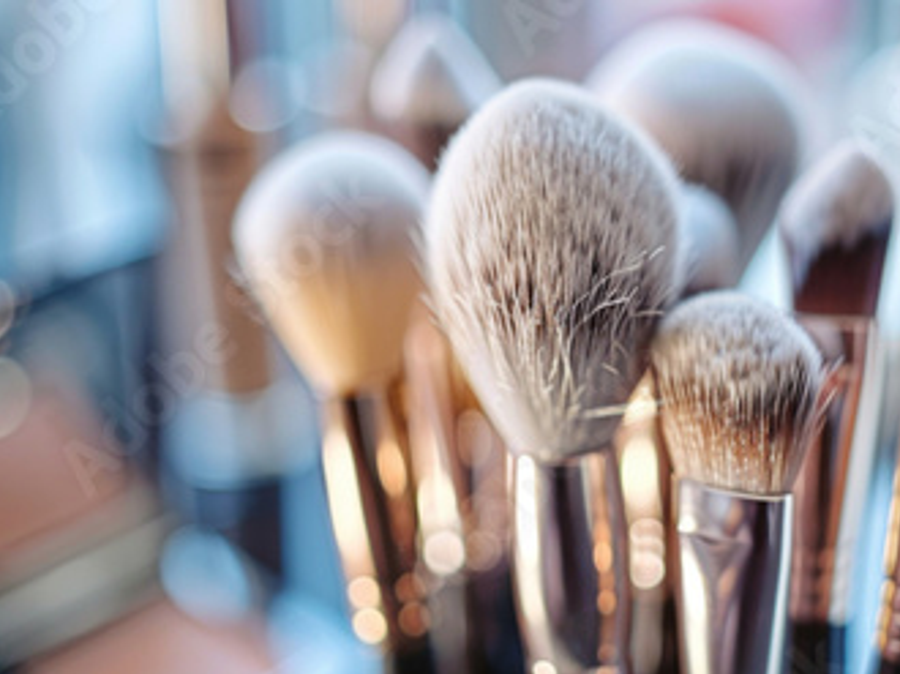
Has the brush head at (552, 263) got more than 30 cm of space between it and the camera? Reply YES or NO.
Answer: NO.
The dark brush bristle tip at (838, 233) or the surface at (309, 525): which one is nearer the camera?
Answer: Looks like the dark brush bristle tip at (838, 233).
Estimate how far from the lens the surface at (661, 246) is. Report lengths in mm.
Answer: Somewhere near 244 mm.
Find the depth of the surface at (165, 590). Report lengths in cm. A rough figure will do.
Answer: 36 cm or so.
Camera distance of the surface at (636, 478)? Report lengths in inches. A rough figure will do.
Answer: Maybe 11 in.
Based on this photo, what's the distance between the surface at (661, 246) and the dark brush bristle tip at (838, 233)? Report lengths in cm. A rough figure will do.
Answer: My estimate is 3 cm.
